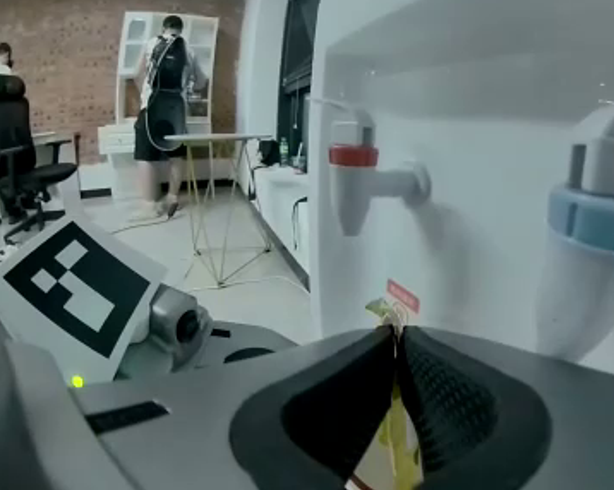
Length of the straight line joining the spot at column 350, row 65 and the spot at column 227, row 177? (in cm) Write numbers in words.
three hundred sixty-one centimetres
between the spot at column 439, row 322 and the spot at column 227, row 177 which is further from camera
the spot at column 227, row 177
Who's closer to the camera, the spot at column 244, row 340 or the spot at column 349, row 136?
the spot at column 349, row 136
